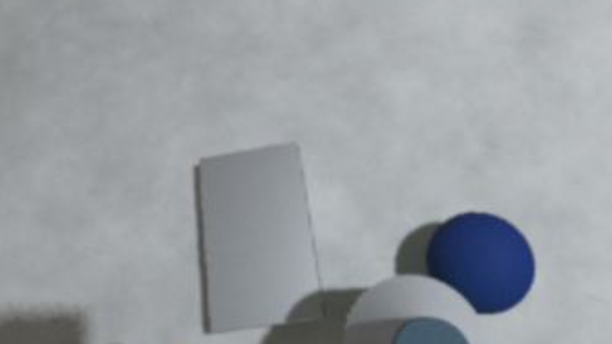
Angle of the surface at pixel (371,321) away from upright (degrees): 35°
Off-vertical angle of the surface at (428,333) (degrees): 90°
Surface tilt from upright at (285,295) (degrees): 90°
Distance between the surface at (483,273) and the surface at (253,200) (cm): 16.6 cm
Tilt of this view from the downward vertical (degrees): 18°
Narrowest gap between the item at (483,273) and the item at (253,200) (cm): 7.4 cm
